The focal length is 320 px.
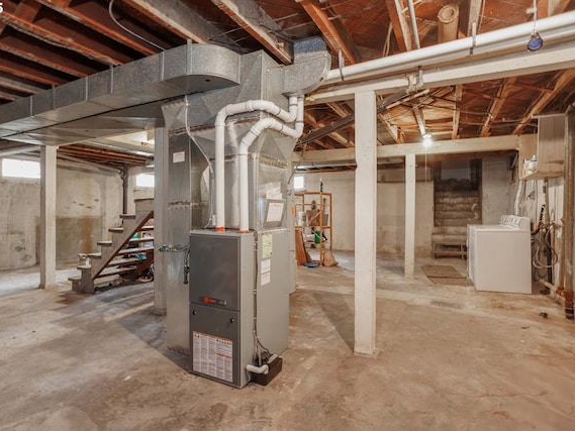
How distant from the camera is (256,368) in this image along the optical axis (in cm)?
216

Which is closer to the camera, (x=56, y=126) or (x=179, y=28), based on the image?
(x=179, y=28)

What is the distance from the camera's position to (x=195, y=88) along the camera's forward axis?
2.46 m

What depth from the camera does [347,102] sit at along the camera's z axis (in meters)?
3.91

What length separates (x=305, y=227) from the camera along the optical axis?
7.28 m

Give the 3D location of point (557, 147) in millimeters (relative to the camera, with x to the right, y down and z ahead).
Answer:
(3223, -811, 3956)

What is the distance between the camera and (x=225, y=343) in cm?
219

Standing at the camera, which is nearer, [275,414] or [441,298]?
[275,414]

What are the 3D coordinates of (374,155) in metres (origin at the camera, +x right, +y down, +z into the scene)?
(0.70, -0.48, 2.64)

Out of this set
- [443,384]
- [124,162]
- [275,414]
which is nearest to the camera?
[275,414]

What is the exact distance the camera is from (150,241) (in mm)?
5522

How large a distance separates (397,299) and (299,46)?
3.37 meters

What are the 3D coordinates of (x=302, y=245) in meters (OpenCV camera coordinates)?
(0.31, 0.64, 6.87)

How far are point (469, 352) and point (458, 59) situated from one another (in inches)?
91.6

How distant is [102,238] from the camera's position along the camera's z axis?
781 cm

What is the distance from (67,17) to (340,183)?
25.7 feet

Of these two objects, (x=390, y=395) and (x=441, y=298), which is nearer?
(x=390, y=395)

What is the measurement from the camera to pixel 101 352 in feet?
8.81

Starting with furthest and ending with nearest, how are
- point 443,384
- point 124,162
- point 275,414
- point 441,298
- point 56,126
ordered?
point 124,162, point 441,298, point 56,126, point 443,384, point 275,414

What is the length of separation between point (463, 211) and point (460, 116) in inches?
174

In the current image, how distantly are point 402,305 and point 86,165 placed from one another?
723cm

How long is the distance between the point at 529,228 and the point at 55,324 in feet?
19.8

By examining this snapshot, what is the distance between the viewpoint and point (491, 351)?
278 cm
